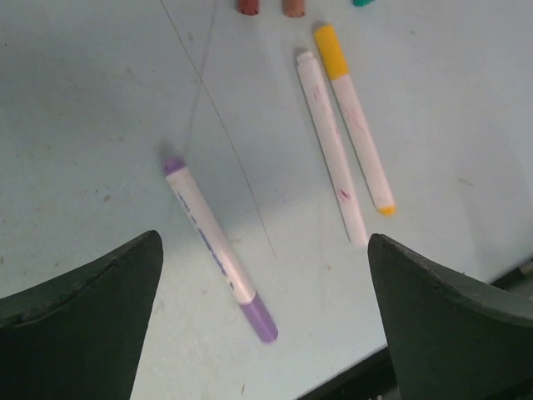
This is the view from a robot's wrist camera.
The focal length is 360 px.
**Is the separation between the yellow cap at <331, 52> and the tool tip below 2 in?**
no

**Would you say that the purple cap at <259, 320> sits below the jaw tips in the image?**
yes

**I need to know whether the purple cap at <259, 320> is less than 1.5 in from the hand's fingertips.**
no

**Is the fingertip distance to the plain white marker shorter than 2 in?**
no

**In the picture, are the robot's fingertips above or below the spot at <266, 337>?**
above

